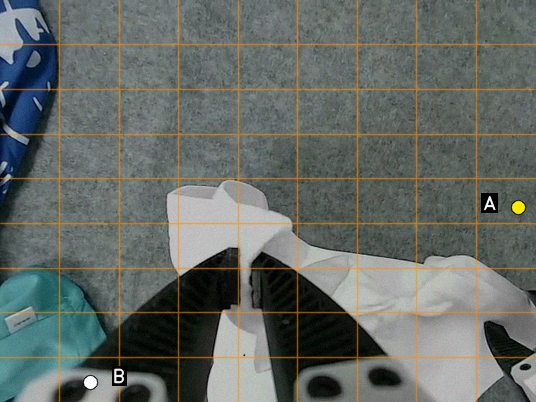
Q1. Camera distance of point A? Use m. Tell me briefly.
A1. About 0.275 m.

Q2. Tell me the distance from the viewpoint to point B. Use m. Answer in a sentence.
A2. The camera is 0.072 m from point B.

